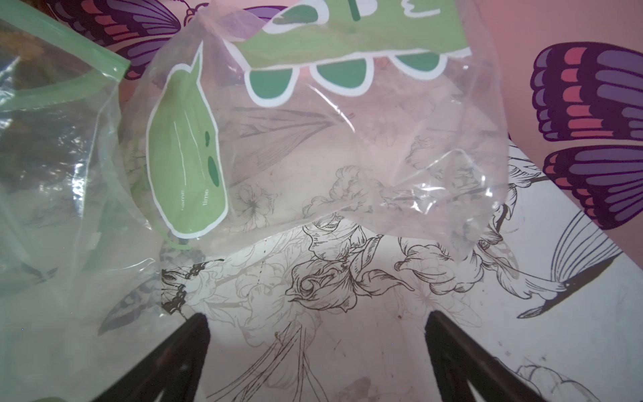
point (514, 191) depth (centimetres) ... 21
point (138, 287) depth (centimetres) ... 18
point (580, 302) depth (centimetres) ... 15
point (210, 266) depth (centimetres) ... 19
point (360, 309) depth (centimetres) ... 16
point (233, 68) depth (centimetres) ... 12
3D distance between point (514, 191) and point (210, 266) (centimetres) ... 28
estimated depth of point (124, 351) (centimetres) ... 15
